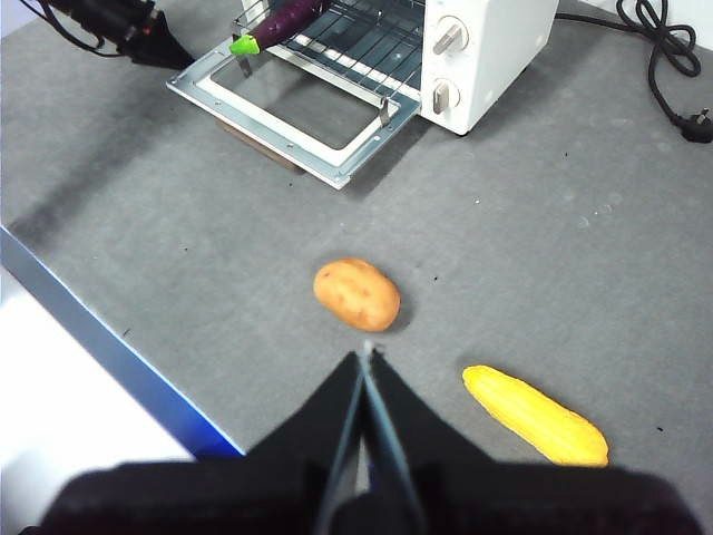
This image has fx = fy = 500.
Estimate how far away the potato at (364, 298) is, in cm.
50.0
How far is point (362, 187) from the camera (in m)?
0.605
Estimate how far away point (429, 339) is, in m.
0.508
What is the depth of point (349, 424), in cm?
9.7
